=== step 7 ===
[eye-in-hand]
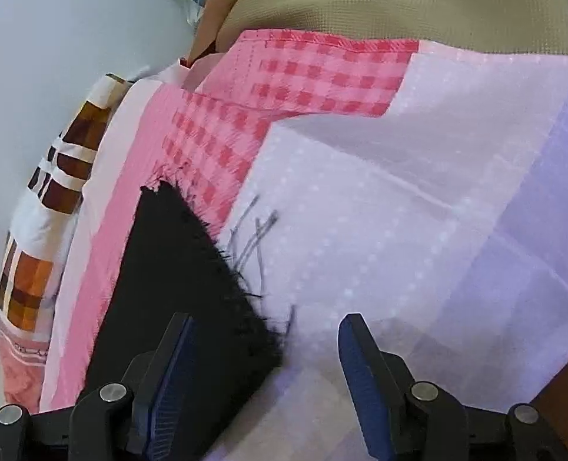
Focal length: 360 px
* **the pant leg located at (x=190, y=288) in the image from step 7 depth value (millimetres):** 205
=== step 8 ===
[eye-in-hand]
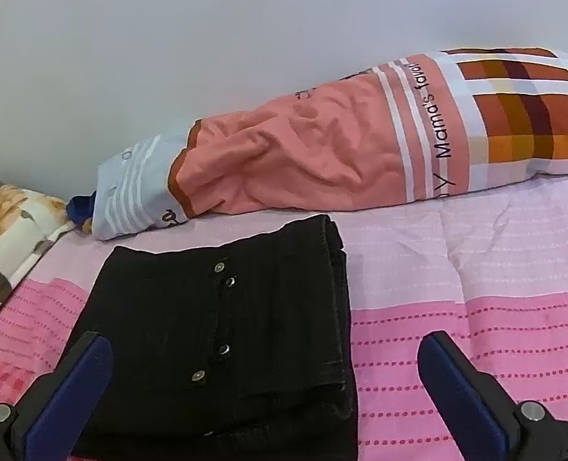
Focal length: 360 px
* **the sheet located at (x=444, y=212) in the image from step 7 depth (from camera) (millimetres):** 119
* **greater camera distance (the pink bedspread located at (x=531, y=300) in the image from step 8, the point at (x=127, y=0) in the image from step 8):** point at (x=127, y=0) in the image from step 8
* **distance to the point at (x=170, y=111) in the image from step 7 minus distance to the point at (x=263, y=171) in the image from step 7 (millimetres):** 128
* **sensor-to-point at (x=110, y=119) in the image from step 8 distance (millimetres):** 550
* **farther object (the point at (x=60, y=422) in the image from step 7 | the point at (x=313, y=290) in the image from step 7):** point at (x=313, y=290) in the image from step 7
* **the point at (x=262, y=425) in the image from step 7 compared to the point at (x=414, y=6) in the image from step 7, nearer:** point at (x=262, y=425) in the image from step 7
